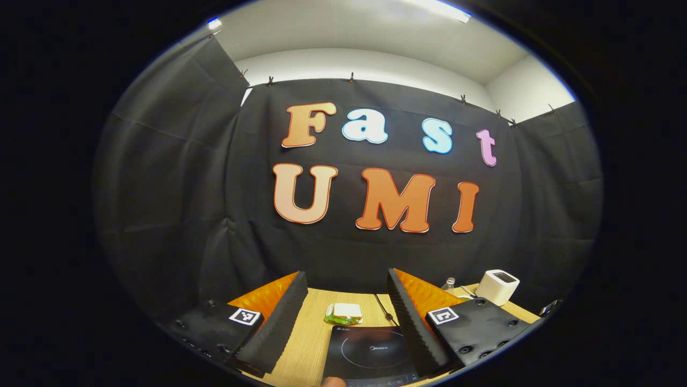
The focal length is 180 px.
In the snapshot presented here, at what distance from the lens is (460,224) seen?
72.2cm

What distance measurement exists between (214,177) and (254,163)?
0.231 meters

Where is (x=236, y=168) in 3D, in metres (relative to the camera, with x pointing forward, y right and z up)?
(0.734, -0.538, 0.147)

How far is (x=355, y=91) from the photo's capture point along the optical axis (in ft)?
2.715

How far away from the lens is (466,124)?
0.777 m

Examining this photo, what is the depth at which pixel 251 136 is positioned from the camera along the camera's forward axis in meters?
0.781

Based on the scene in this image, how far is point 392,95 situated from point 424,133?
1.069 feet

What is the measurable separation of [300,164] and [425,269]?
0.858 metres

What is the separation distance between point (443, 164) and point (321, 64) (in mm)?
1194

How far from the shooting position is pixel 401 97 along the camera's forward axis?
0.813 metres

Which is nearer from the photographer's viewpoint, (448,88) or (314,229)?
(314,229)

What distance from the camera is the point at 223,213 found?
2.182ft

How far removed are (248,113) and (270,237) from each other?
31.25 inches

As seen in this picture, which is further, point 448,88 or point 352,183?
point 448,88

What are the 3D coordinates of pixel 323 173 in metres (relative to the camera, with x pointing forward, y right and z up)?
(0.768, -0.091, 0.108)

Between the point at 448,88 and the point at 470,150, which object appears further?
the point at 448,88

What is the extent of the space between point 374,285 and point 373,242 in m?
0.268

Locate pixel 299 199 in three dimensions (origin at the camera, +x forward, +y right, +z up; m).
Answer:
(0.771, -0.204, -0.025)

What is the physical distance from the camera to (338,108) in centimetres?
81.3

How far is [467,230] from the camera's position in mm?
723

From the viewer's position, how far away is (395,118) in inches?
31.10
